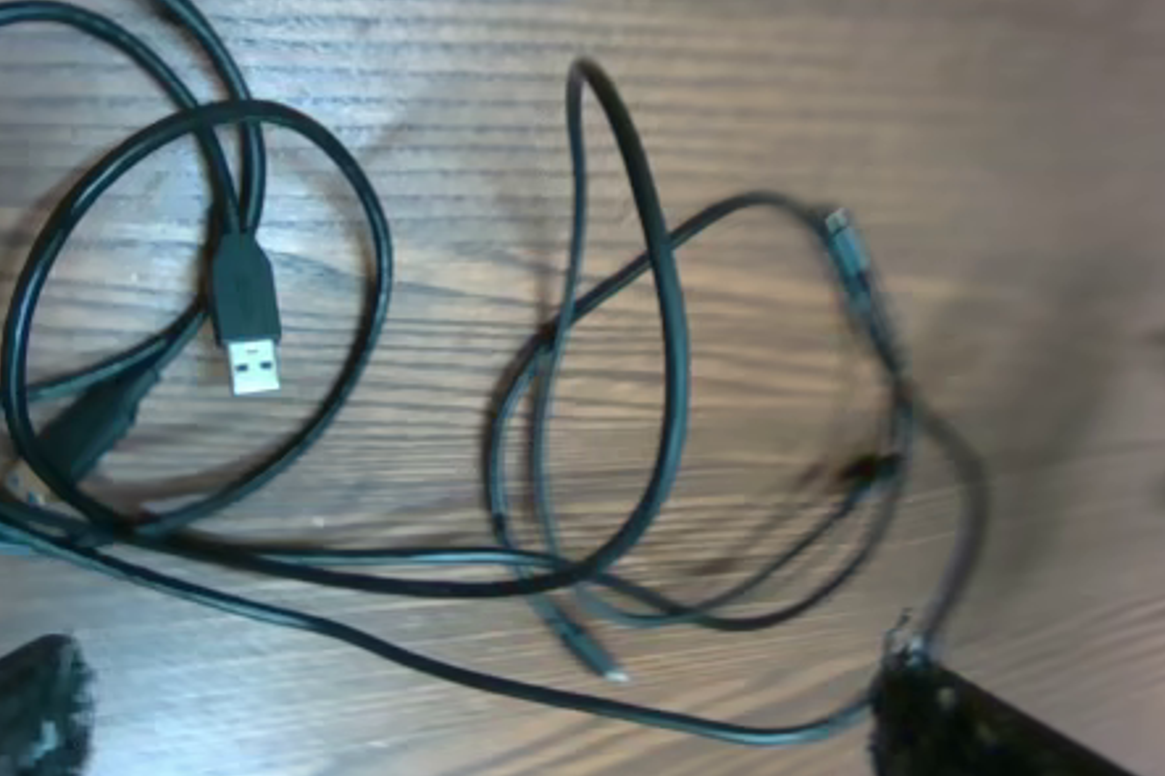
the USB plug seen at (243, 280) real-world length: 1.7 inches.
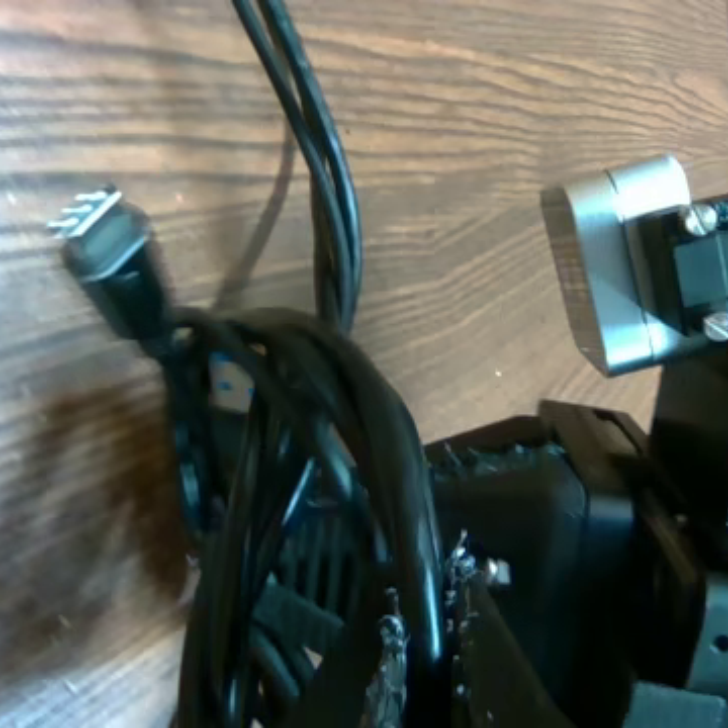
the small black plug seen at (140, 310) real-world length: 1.4 inches.
